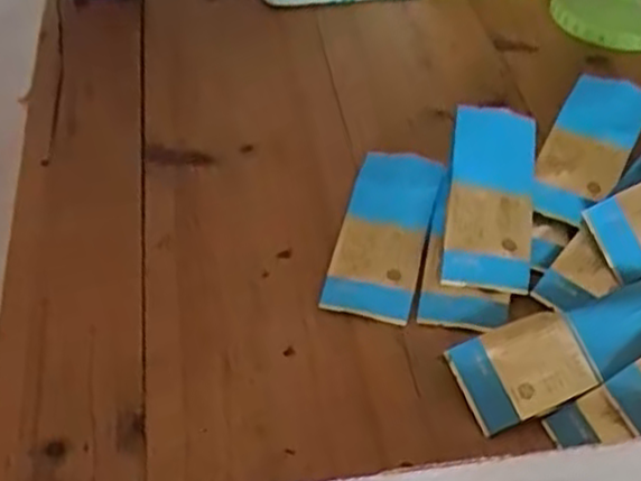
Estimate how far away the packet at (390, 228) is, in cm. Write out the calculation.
Edges: (403, 153), (361, 316)
Actual size ≈ 10.7 cm
Size in pixels = √((403 − 361)² + (316 − 153)²) = 168 px
Focal length ≈ 830 px
Depth = focal length × actual size / size in pixels = 830 × 10.7 / 168 = 52.9 cm
